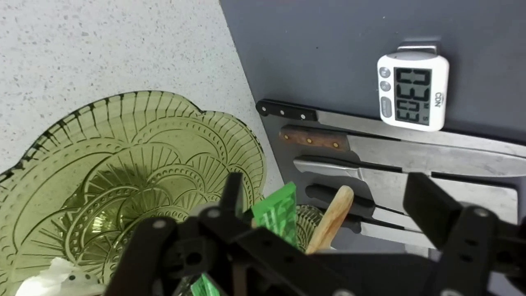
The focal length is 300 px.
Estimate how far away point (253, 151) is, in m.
0.350
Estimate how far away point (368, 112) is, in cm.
36.8
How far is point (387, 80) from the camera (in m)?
0.297
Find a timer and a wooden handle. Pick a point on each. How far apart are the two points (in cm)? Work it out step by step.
Timer: at (413, 70), depth ≈ 27.6 cm
Wooden handle: at (326, 230), depth ≈ 25.3 cm
Offset across the image ≈ 16.4 cm
Depth offset = 27.6 − 25.3 = 2.3 cm
Total distance = √(offset across the image² + depth offset²) = √(16.4² + 2.3²) = 16.6 cm
